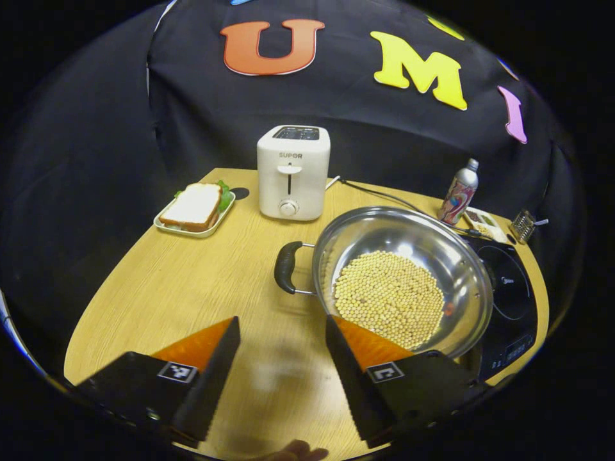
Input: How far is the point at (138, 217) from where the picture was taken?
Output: About 19.8 inches.
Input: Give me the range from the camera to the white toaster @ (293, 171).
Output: About 11.7 inches.
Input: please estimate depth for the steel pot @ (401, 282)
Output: About 11.5 inches.
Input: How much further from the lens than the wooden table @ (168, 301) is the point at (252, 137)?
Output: About 13.2 inches.
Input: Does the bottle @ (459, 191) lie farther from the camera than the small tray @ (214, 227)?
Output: Yes.
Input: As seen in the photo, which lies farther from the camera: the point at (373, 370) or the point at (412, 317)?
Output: The point at (412, 317).
